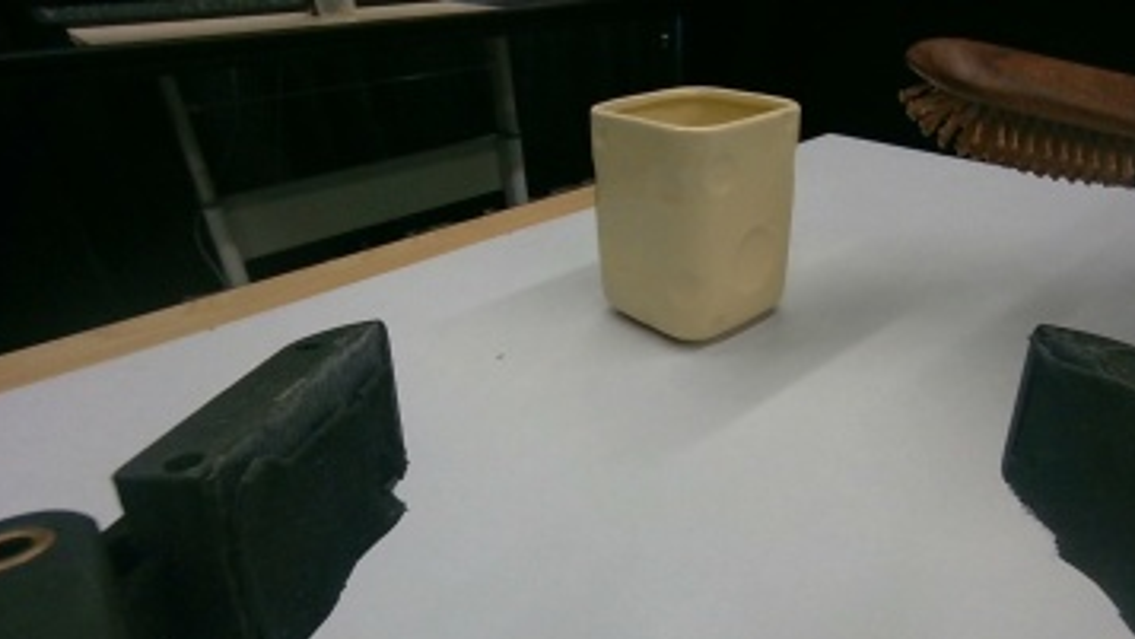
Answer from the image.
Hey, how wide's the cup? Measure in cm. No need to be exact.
10 cm
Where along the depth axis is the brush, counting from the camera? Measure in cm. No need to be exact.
29 cm
